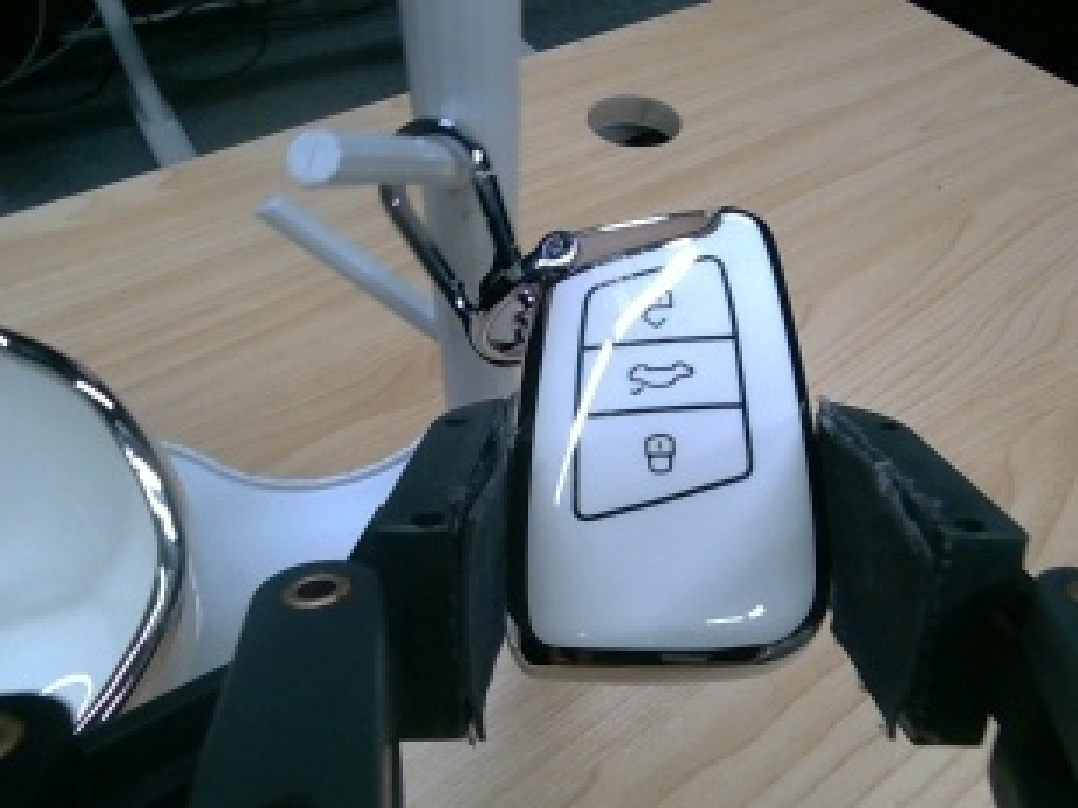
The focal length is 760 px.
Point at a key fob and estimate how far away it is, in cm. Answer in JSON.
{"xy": [666, 575], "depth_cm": 9.4}
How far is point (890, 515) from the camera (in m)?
0.081
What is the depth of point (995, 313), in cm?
32.5
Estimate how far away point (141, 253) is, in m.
0.316
